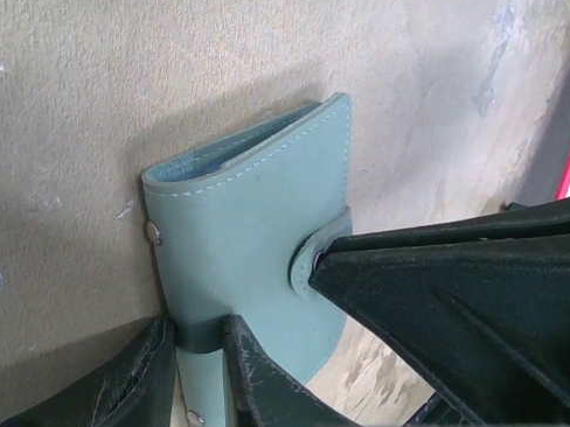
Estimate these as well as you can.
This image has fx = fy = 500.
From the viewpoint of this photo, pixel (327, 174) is 16.3 cm away.
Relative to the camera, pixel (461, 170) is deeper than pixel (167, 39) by 18.6 cm.
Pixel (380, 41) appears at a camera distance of 19.5 cm.
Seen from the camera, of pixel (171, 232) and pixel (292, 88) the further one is pixel (292, 88).
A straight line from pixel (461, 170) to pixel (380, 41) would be 13.6 cm long.
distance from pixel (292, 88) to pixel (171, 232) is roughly 6.6 cm
